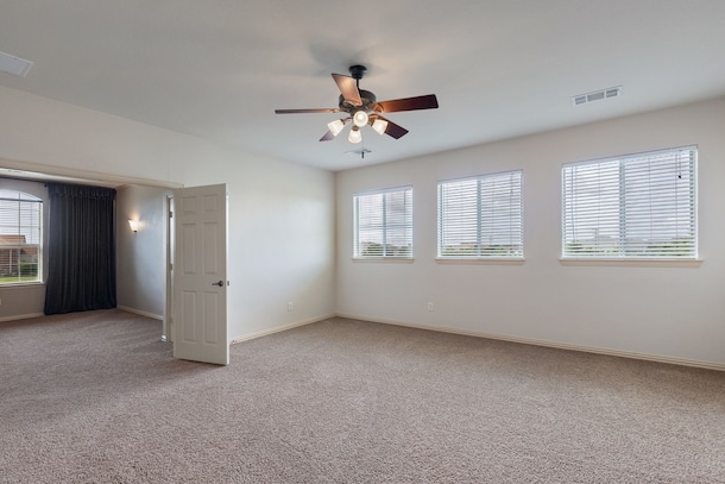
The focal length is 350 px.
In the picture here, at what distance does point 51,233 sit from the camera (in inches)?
276

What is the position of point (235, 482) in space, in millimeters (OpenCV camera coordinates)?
(-732, 1386, 2021)

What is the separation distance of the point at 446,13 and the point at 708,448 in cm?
330

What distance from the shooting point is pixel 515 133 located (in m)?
4.68

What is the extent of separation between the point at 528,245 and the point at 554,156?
1.19 m

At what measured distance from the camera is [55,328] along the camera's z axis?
18.9ft

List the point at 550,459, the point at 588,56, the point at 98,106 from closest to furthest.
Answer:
the point at 550,459
the point at 588,56
the point at 98,106

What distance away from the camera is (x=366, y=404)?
2.99 meters

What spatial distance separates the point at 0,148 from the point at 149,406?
2646mm

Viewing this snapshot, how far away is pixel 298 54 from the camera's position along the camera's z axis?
269cm

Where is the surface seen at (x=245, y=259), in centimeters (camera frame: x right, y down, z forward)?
(-171, 26, 513)

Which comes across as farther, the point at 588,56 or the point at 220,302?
the point at 220,302

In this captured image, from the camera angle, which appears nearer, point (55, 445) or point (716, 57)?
point (55, 445)

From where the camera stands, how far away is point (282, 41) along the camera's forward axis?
2.52 metres

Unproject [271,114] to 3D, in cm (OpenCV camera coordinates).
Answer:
(-100, -139, 387)

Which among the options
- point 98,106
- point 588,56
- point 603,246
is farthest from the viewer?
point 603,246

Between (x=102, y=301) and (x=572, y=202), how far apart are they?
8.96 m

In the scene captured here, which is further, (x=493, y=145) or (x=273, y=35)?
(x=493, y=145)

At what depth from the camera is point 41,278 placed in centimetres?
697

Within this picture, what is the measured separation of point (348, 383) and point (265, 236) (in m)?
2.83

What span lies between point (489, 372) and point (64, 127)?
197 inches

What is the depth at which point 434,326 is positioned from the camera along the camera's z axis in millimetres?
5570

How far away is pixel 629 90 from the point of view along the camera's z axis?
345 cm
